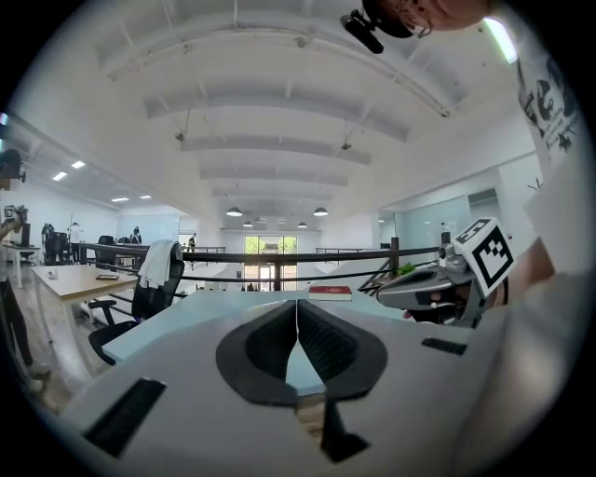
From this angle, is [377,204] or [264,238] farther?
[264,238]

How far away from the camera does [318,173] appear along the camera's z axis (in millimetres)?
5045

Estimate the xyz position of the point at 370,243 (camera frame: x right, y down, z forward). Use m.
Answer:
(2.625, 0.316, 4.676)

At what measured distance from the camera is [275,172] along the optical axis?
4.991 m

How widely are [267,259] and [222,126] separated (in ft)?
11.627

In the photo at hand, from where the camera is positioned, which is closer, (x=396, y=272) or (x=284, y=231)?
(x=396, y=272)

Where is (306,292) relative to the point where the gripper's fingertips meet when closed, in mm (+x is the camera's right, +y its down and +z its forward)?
(68, 387, 917)

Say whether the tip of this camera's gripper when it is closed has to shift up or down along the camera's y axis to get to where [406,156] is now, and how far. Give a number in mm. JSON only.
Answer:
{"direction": "up", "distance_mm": 2141}

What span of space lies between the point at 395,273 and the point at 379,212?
13.059ft

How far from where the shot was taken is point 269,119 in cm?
268.1

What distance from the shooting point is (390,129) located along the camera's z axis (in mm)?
2560

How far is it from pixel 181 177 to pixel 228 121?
2.232 metres

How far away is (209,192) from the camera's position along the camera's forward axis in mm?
5257

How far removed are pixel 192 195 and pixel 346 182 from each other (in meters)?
6.038

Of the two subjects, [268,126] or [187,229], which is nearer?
[268,126]

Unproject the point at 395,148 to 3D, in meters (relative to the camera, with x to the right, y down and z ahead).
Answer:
(2.818, -2.474, 3.146)

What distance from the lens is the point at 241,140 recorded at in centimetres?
330.2

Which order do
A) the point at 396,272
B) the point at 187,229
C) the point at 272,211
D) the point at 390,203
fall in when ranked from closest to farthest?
the point at 396,272, the point at 390,203, the point at 187,229, the point at 272,211

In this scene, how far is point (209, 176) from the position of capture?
14.613ft

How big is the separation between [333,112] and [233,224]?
229.74 inches

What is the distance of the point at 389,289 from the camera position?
171 mm

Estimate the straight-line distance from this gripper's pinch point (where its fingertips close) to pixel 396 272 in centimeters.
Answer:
201.3

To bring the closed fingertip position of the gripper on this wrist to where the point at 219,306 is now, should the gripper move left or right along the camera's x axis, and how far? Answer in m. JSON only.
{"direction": "left", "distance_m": 0.450}

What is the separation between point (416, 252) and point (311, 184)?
4724 millimetres

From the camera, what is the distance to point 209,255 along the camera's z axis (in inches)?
45.55

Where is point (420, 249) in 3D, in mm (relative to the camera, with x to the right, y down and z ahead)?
(1849, 216, 1691)

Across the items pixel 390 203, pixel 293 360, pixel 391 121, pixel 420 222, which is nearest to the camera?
pixel 293 360
